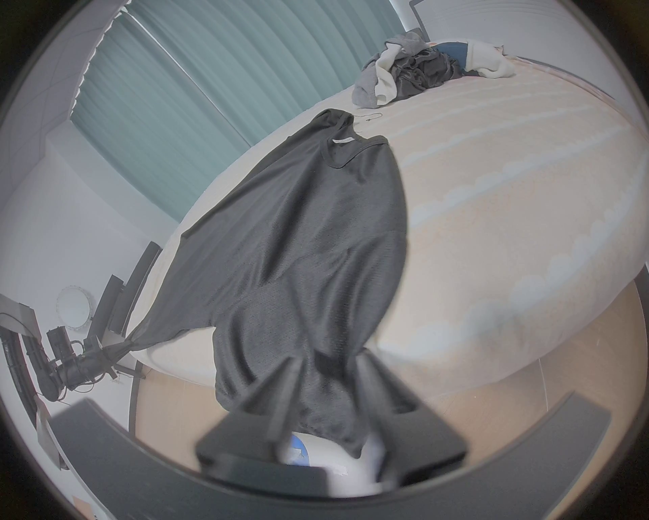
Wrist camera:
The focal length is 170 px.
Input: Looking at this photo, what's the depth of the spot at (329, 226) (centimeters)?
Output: Depth: 14.4 centimeters.
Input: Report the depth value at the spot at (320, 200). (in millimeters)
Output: Roughly 176 millimeters.
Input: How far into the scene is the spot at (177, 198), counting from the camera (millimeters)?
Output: 1768 millimeters, roughly.
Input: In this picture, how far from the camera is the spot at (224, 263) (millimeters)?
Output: Maybe 217 millimeters.
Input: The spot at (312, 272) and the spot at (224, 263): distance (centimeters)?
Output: I get 15.7 centimeters.
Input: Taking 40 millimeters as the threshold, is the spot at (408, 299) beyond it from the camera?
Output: yes
